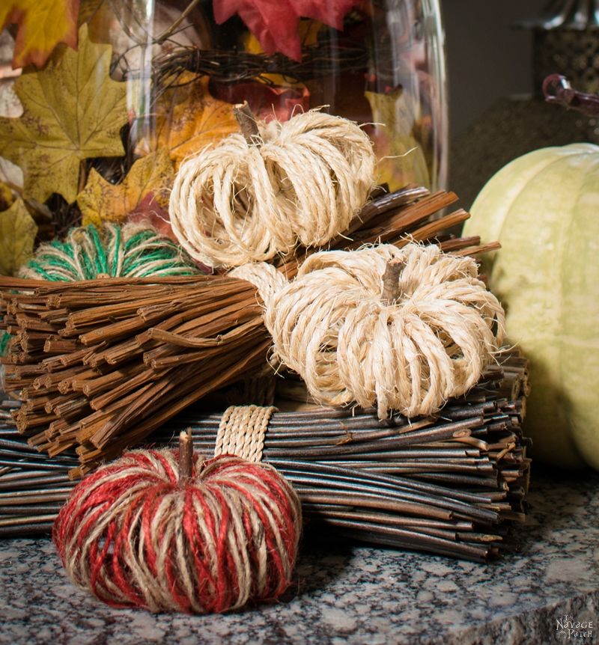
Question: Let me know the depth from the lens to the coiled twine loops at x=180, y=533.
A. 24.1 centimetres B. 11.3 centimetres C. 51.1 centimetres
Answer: C. 51.1 centimetres

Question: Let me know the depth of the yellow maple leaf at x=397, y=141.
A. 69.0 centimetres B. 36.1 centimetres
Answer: A. 69.0 centimetres

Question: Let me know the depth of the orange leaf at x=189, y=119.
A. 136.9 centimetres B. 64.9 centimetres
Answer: B. 64.9 centimetres

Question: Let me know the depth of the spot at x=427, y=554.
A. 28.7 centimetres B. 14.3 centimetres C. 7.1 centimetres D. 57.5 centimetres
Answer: D. 57.5 centimetres

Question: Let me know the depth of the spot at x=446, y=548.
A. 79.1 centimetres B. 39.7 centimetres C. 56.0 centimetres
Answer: C. 56.0 centimetres

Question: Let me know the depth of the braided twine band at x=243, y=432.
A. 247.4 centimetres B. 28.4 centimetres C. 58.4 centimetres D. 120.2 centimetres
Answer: C. 58.4 centimetres

